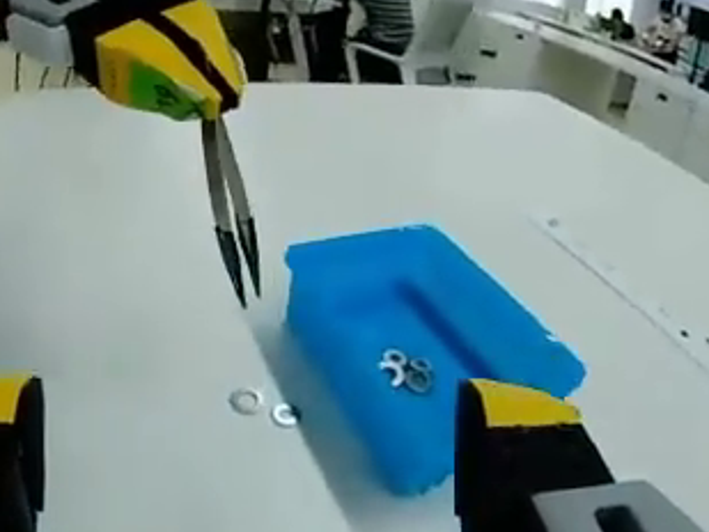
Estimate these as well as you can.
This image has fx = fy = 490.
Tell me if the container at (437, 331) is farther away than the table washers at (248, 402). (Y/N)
Y

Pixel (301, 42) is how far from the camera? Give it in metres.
2.20 m

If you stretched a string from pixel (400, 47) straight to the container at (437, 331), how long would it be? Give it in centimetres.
202 cm

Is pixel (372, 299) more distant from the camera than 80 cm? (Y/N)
N

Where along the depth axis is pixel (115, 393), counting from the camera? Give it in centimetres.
24 cm

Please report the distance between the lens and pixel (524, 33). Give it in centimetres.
278 cm

